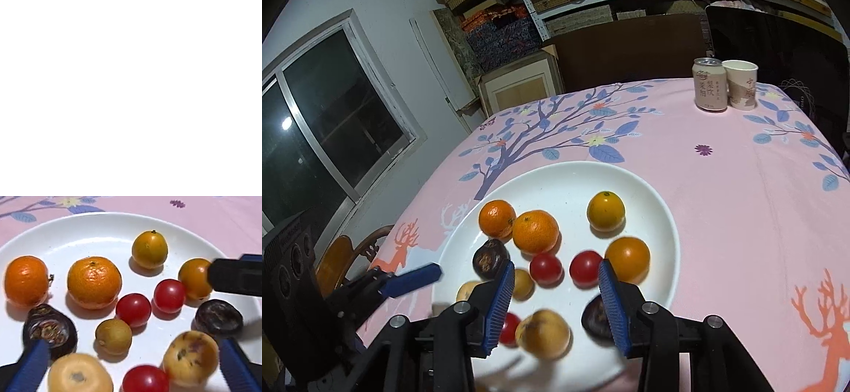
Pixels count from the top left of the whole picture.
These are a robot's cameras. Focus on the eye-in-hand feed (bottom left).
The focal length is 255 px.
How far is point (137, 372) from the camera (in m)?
0.160
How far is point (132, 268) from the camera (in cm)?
27.0
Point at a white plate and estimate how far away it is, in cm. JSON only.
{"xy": [95, 233], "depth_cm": 28.8}
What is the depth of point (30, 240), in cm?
25.3
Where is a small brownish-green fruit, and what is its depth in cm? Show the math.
Location: (113, 336)
Edges: (95, 337), (132, 337)
Apparent size = 132 − 95 = 37 px
True size ≈ 2.7 cm
Depth = focal length × true size ÷ apparent size = 255 × 2.7 ÷ 37 = 18.6 cm
